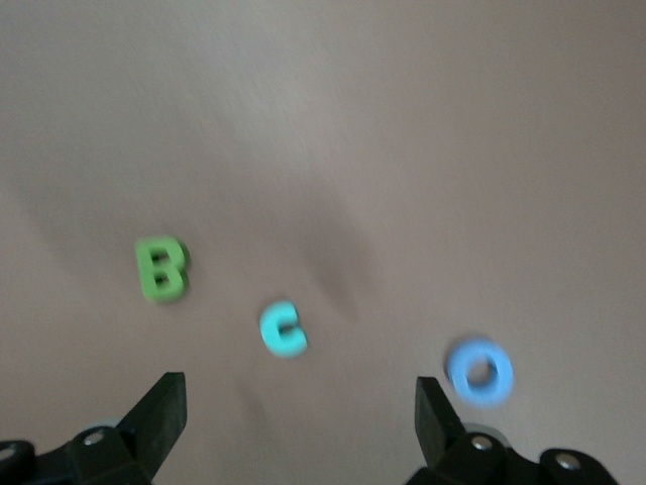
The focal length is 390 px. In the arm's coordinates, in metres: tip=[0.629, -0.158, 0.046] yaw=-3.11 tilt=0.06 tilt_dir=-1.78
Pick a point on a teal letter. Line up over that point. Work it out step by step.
Teal letter: pixel (284, 337)
Where the gripper would land: (306, 357)
Offset right in the picture ≈ -0.012 m
Offset up in the picture ≈ 0.013 m
Picture right, in the arm's axes = (cos(yaw), sin(yaw)) = (cos(-3.11), sin(-3.11)) = (-1.000, -0.032)
Picture up, in the arm's axes = (-sin(yaw), cos(yaw)) = (0.032, -1.000)
Move = offset right × picture right + offset up × picture up = -0.012 × (-1.000, -0.032) + 0.013 × (0.032, -1.000) = (0.012, -0.013) m
Goal = tip + move = (0.629, -0.158) + (0.012, -0.013) = (0.641, -0.171) m
Distance to move = √(0.012² + (-0.013)²) = 0.018 m
Lined up before moving (within 0.02 m)? 0.018 < 0.02, so yes
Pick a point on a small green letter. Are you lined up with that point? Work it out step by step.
Small green letter: pixel (163, 257)
Where the gripper would land: (306, 357)
Offset right in the picture ≈ -0.076 m
Offset up in the picture ≈ 0.057 m
Picture right, in the arm's axes = (cos(yaw), sin(yaw)) = (cos(-3.11), sin(-3.11)) = (-1.000, -0.032)
Picture up, in the arm's axes = (-sin(yaw), cos(yaw)) = (0.032, -1.000)
Move = offset right × picture right + offset up × picture up = -0.076 × (-1.000, -0.032) + 0.057 × (0.032, -1.000) = (0.078, -0.055) m
Goal = tip + move = (0.629, -0.158) + (0.078, -0.055) = (0.707, -0.213) m
Distance to move = √(0.078² + (-0.055)²) = 0.095 m
Lined up (within 0.02 m)? 0.095 ≥ 0.02, so no
